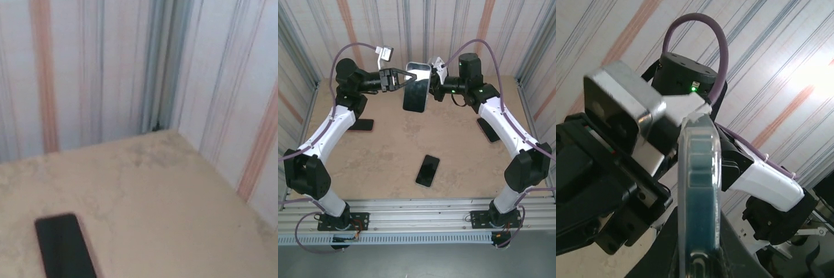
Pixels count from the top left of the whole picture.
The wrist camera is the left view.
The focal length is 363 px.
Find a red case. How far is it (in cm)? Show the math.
Position in the image: (65, 251)
Opposite edges: (42, 256), (87, 246)
Apparent size = sqrt((87 - 42)**2 + (256 - 246)**2) = 46 px
Physical size ~ 7.0 cm
Depth = focal length * physical size / apparent size = 363 * 7.0 / 46 = 55.2 cm
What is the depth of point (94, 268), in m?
0.516
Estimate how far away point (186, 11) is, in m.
0.676
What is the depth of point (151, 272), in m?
0.523
